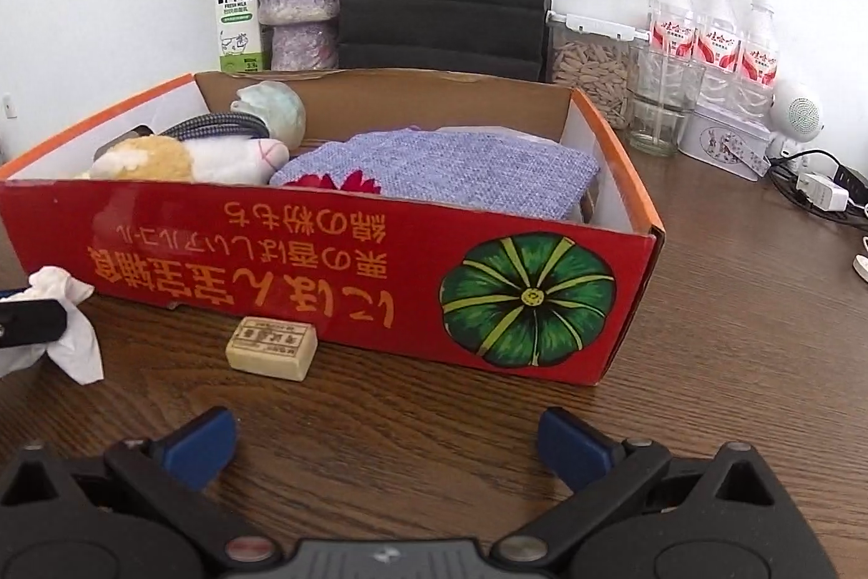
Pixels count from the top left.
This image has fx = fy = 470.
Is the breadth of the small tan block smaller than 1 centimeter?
Nope.
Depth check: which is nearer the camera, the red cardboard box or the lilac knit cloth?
The red cardboard box.
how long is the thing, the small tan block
3.5 centimeters.
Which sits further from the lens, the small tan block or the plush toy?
The plush toy.
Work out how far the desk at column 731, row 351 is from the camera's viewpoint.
18.6 centimeters.
